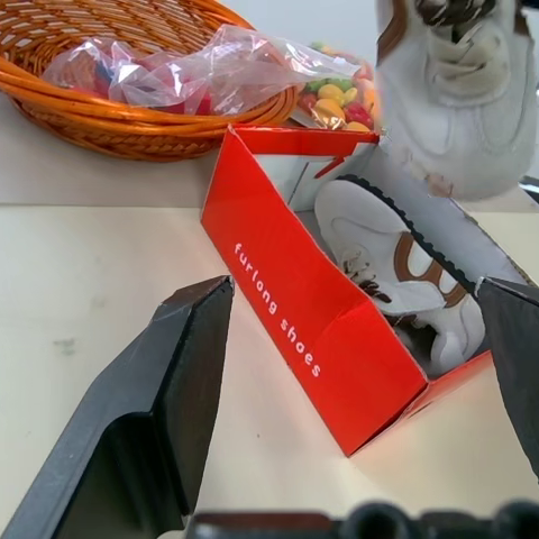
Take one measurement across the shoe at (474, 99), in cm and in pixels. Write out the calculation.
True span ≈ 6.6 cm
Edges: (381, 99), (536, 99)
Apparent span = 536 - 381 = 155 px
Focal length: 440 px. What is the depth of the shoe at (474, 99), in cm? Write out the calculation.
Depth = focal length · true span / apparent span = 440 · 6.6 / 155 = 18.7 cm
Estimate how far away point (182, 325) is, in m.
0.074
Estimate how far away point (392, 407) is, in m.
0.205
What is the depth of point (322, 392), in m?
0.238
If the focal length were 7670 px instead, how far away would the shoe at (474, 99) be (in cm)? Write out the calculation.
Depth = focal length · true span / apparent span = 7670 · 6.6 / 155 = 326.6 cm
